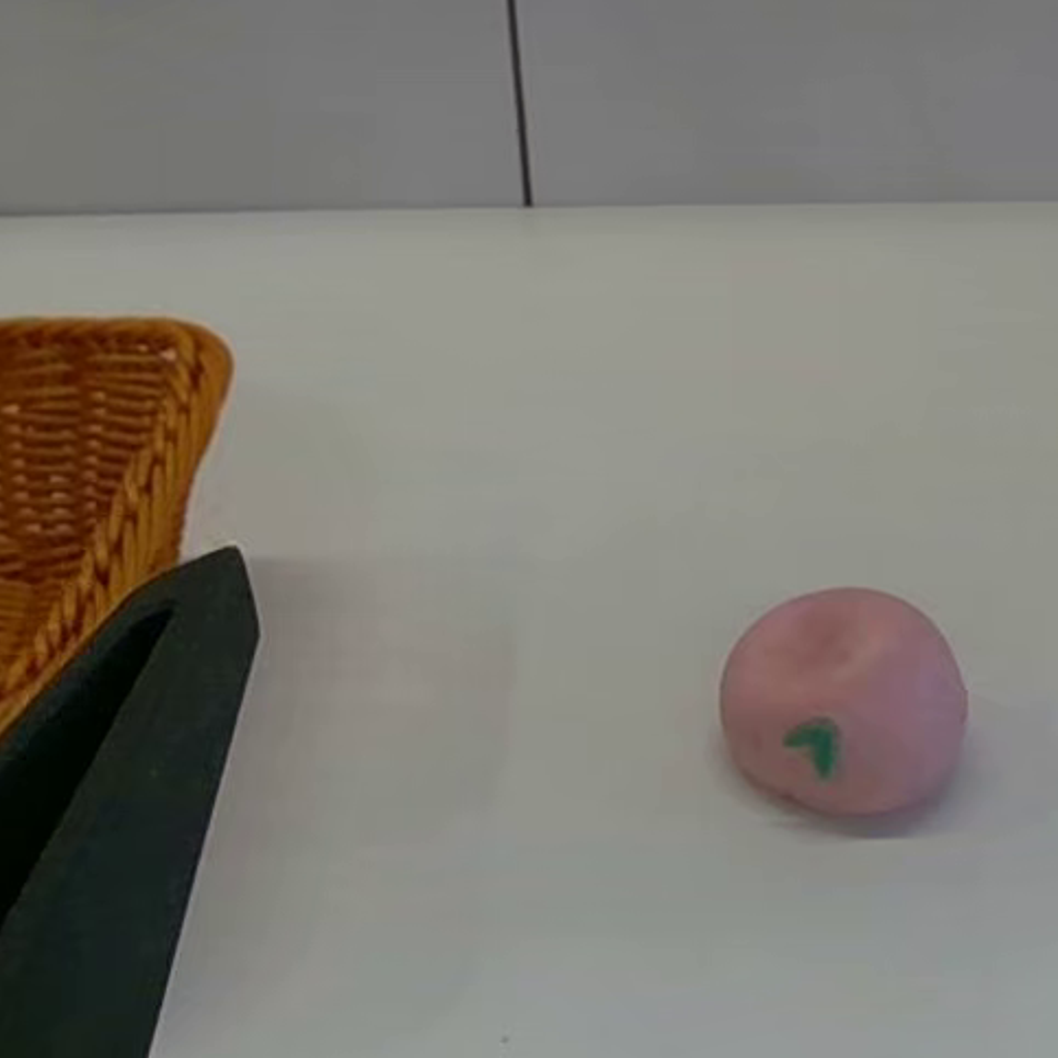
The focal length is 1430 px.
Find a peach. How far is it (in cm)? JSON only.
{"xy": [844, 699], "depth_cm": 34.7}
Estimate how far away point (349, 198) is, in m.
0.643
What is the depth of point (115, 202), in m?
0.646
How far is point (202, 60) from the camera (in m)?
0.601
